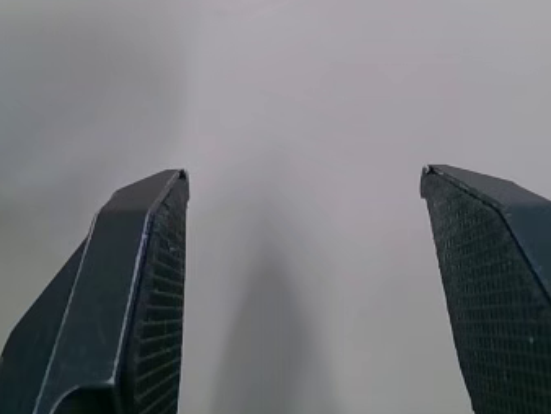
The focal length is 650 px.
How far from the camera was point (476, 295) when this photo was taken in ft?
0.268

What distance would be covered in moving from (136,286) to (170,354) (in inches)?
0.48

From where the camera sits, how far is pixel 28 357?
61 mm

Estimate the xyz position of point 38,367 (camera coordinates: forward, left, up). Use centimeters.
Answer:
(6.0, 2.2, -1.5)

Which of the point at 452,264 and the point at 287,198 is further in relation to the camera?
the point at 287,198

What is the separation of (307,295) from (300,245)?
12mm

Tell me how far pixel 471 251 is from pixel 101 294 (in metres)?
0.046

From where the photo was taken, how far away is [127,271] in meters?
0.068

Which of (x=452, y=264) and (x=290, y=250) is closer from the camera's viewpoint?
(x=452, y=264)

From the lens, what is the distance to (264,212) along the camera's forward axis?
15.0cm

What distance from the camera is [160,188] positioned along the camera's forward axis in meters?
0.091

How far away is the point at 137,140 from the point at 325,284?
0.194ft

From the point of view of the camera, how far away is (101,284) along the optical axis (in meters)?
0.067

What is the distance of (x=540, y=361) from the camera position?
6.6cm

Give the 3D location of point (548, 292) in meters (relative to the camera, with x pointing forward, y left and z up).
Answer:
(0.065, -0.027, -0.008)

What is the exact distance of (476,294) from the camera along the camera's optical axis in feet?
0.268

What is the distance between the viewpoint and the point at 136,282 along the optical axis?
67mm

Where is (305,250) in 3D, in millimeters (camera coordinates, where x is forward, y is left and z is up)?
(145, -7, -9)

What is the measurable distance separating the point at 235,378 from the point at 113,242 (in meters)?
0.062
